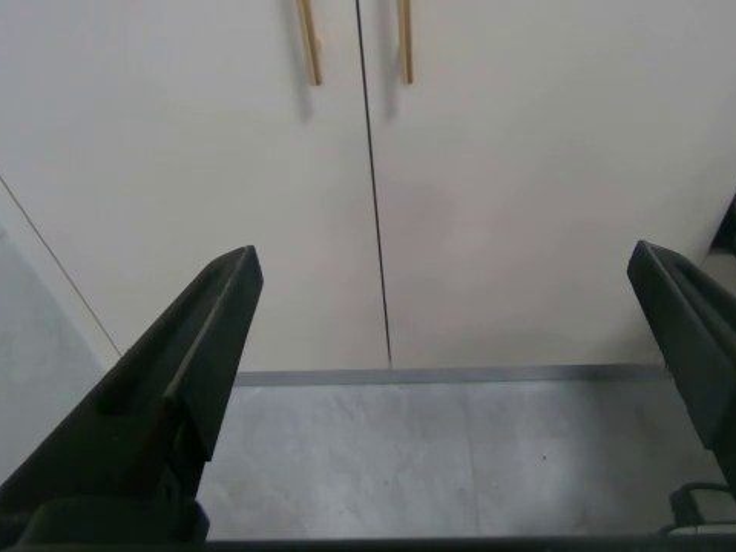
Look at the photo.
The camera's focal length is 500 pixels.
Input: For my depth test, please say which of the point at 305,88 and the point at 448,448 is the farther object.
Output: point at 448,448
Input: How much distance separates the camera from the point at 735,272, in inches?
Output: 22.0
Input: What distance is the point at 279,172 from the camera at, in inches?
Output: 21.2
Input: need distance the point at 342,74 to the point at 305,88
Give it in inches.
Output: 1.5
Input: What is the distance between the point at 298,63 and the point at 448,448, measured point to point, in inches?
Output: 23.1
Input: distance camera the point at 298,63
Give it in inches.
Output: 18.1
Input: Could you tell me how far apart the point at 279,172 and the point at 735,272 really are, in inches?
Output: 21.2
